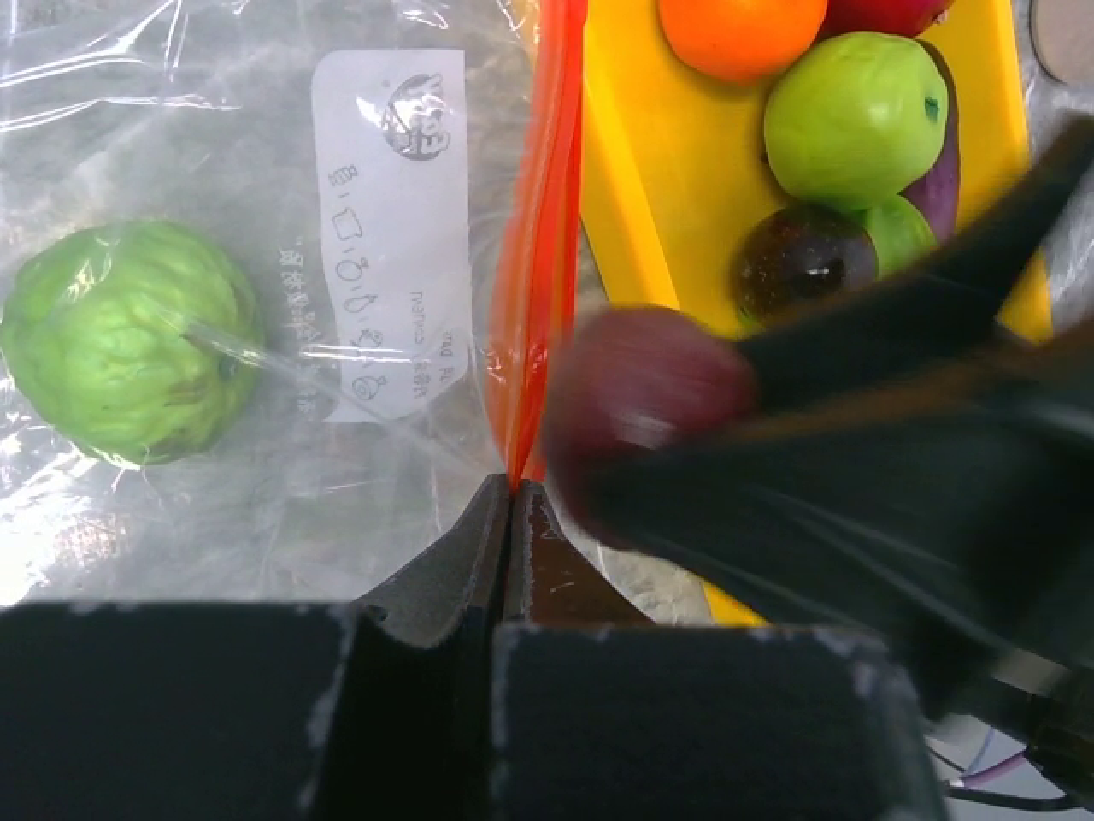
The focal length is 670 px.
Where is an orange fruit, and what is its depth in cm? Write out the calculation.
Location: (739, 41)
Edges: (669, 41), (812, 41)
Apparent span = 812 - 669 = 143 px
True span ≈ 6.4 cm
Distance from the camera = focal length × true span / apparent span = 670 × 6.4 / 143 = 30.0 cm
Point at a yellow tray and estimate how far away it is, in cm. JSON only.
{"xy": [677, 187], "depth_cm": 33.3}
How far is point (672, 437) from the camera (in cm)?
14.3
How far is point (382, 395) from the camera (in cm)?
28.9
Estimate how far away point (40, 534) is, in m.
0.244
